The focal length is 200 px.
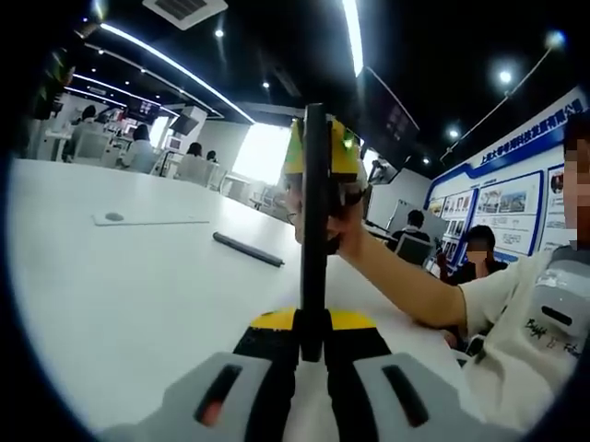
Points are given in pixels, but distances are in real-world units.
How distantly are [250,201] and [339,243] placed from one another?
4.522 meters

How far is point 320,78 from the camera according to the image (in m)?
2.649

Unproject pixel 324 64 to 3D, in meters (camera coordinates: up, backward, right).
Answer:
(2.456, -2.246, 0.257)

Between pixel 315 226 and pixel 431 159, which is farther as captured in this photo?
pixel 431 159

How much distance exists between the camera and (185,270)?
0.211 m

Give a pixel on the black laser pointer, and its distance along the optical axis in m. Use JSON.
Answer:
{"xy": [248, 250], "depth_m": 0.349}

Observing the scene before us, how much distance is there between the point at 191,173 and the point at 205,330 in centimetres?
286.1

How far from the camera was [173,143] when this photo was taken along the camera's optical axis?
265.2cm

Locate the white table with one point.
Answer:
(138, 304)

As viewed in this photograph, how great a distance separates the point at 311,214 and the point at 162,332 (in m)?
0.153

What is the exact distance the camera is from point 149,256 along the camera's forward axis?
191 millimetres

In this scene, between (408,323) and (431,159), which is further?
(431,159)

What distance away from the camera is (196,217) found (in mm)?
429

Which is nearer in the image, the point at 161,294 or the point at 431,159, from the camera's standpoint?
the point at 161,294

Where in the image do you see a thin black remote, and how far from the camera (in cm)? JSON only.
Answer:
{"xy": [313, 257], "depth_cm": 9.1}

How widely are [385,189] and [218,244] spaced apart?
15.229 ft

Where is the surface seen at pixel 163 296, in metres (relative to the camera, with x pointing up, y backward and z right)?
(-0.074, -0.146, -0.146)

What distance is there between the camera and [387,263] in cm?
27.4

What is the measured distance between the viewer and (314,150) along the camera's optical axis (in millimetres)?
90

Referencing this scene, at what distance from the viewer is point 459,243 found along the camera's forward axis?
2034 millimetres
